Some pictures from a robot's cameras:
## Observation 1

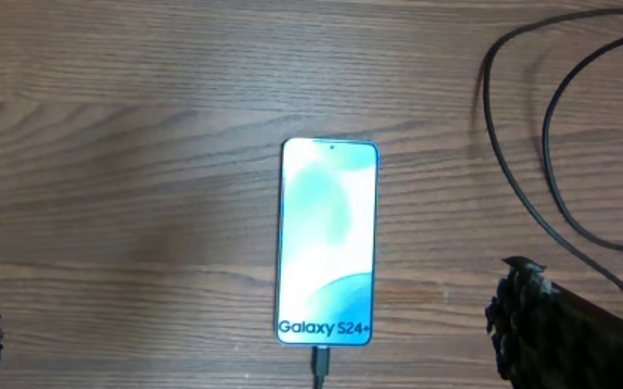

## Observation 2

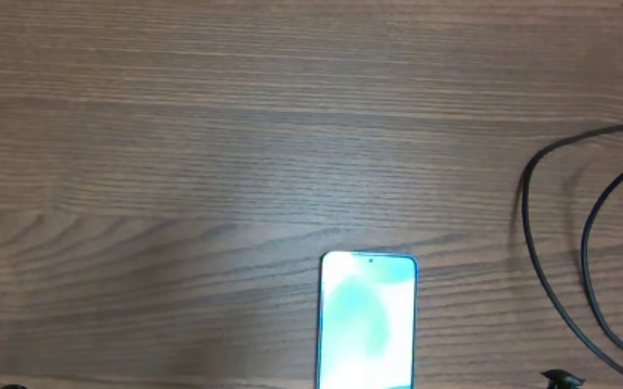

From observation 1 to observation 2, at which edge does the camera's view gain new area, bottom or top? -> Top
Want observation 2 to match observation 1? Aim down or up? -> Down
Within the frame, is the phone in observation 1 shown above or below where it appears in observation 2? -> Above
